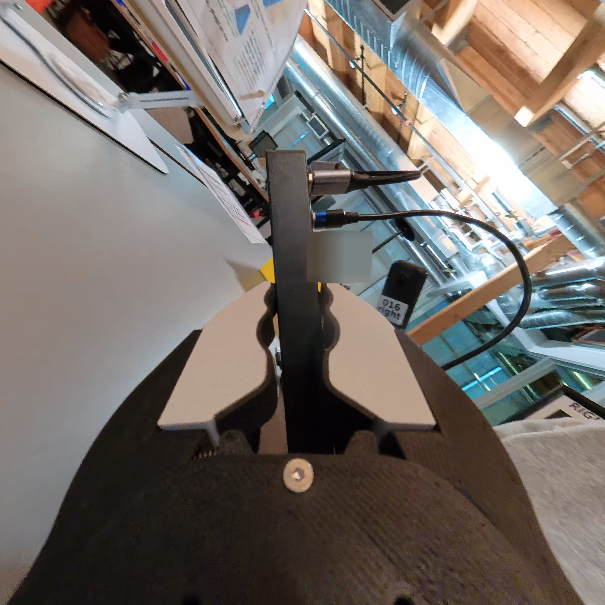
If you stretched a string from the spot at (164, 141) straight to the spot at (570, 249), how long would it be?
3.56 m.
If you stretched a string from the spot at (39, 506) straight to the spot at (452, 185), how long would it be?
5.70 m.
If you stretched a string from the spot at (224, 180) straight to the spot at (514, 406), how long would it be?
5.56 m.
